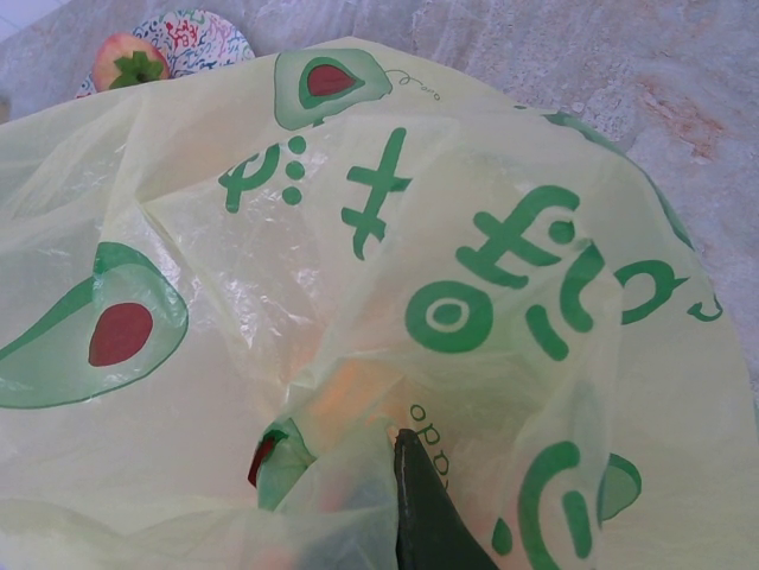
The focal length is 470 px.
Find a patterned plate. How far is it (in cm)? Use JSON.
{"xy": [196, 40], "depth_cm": 38.2}
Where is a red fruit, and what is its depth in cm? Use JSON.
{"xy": [127, 59], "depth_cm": 34.5}
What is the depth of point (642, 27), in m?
0.243
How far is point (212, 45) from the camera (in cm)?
37.2
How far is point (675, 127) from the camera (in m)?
0.228
